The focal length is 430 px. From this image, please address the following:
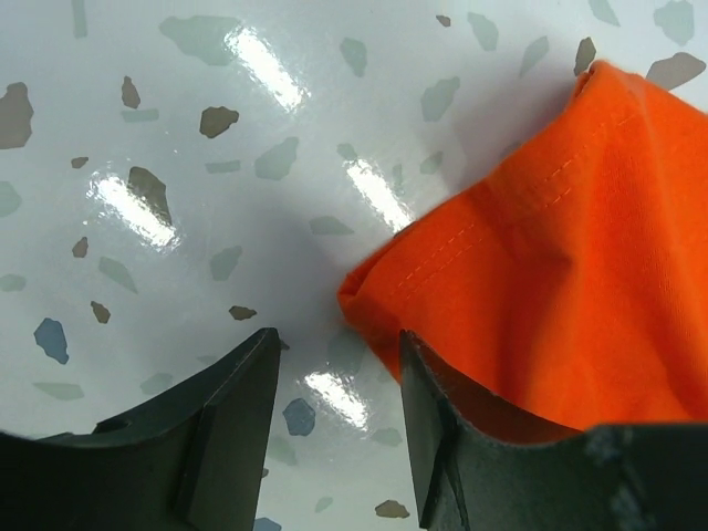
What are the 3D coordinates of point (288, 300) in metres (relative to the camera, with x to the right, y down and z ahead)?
(-0.025, 0.011, 0.149)

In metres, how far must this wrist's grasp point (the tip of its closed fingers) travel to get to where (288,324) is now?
0.018

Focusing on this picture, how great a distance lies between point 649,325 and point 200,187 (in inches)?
6.58

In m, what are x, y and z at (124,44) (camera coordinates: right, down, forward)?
(-0.069, -0.065, 0.124)

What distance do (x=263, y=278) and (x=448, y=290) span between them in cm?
6.5

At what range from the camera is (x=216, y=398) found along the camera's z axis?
8.7 centimetres

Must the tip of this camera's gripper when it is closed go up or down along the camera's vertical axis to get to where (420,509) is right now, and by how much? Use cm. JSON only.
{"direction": "down", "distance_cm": 3.1}

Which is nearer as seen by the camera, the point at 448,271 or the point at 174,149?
the point at 174,149

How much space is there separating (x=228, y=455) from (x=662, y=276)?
147mm

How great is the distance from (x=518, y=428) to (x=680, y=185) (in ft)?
0.457

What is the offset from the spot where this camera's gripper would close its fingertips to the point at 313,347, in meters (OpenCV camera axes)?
(-0.009, 0.004, 0.006)

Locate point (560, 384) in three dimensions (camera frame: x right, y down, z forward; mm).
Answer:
(72, 42, 154)

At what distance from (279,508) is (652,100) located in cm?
20.3

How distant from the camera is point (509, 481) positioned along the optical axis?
4.9 centimetres

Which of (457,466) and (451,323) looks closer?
(457,466)

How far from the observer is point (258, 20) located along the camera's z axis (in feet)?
0.420

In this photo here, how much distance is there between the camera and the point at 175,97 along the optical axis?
0.423 ft

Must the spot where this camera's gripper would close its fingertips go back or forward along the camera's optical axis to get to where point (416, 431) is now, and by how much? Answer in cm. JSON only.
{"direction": "back", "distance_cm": 4.1}

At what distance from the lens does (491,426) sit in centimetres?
7.2

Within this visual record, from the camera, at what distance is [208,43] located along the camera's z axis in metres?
0.127

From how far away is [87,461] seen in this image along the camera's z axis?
0.143ft

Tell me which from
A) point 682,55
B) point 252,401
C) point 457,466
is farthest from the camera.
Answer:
point 682,55

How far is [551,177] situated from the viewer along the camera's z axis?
0.375ft

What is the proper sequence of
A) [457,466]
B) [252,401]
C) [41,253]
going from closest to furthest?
[457,466] → [252,401] → [41,253]

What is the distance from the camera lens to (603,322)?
0.527ft
